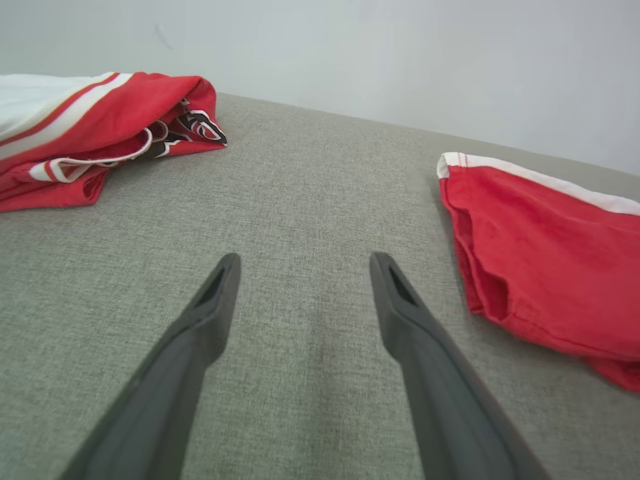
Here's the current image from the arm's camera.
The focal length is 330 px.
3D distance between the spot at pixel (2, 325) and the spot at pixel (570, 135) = 746 millimeters
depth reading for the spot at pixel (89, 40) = 491 millimeters
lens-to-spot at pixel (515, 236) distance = 209 millimeters
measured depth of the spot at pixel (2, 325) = 128 millimeters
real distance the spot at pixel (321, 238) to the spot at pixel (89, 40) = 571 millimeters
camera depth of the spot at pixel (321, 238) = 196 millimeters
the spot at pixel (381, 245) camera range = 200 millimeters
